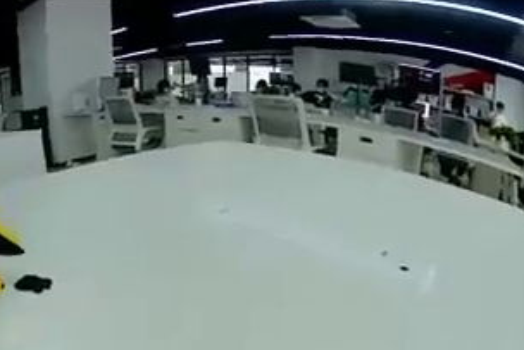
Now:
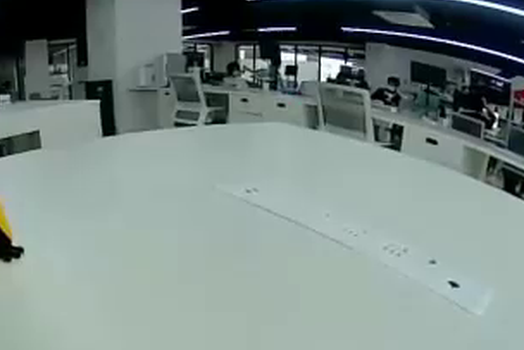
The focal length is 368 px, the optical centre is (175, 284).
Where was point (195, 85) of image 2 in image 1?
[130, 106]
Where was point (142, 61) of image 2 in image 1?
[74, 86]
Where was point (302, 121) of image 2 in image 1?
[238, 134]
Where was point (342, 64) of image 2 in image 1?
[270, 71]
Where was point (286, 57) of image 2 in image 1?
[216, 69]
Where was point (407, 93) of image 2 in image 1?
[337, 94]
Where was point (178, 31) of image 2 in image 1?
[109, 53]
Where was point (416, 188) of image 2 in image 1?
[362, 192]
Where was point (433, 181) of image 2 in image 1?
[375, 183]
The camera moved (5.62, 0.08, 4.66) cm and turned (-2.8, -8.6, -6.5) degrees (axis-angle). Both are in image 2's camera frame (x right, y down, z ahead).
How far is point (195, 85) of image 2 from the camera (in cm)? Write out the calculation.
In image 1: (130, 106)
Lens distortion: too large to triangulate
Depth by eye ≈ 290.2 cm
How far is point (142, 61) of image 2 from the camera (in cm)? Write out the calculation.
In image 1: (74, 86)
Lens distortion: too large to triangulate
Depth by eye ≈ 394.1 cm
